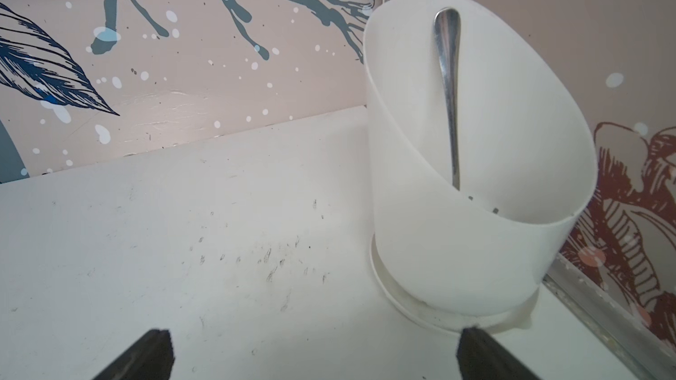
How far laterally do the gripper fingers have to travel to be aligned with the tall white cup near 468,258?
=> Right: 8 cm.
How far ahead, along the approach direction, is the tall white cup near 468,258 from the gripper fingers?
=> ~6 cm.
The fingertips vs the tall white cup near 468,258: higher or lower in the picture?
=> Lower.
